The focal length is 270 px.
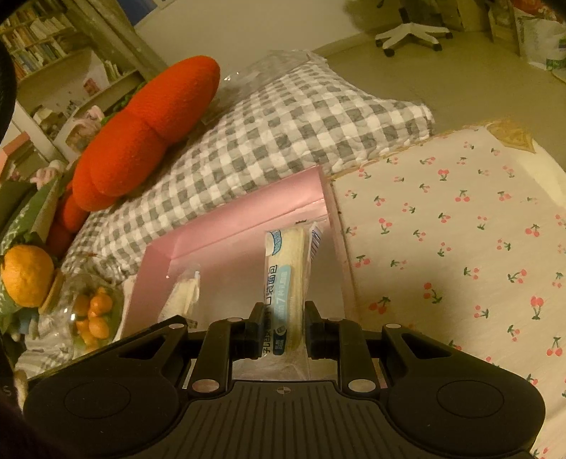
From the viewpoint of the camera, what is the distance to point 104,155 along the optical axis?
1.073 ft

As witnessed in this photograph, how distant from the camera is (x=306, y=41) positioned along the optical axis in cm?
167.8

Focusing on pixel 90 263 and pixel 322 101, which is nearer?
pixel 322 101

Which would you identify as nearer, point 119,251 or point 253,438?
point 253,438

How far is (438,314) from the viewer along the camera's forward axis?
16.1cm

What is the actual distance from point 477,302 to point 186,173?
0.372m

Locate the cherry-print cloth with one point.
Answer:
(462, 247)

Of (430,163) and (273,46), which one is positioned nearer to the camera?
(430,163)

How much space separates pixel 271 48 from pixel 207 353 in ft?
7.175

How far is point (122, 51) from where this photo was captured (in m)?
1.319

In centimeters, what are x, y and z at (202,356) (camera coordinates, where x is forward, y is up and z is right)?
(6.7, -3.6, -2.3)

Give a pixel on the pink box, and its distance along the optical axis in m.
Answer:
[248, 212], 0.301 m

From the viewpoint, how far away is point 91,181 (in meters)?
0.347

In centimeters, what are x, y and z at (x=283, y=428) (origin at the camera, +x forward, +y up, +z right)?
(4.2, -3.9, 0.0)

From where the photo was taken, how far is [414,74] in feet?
3.521

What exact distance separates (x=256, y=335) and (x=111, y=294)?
1.285ft

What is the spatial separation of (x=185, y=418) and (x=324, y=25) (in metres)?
2.232

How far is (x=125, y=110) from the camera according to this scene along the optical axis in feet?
1.136

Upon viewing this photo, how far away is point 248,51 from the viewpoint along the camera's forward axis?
1721 mm
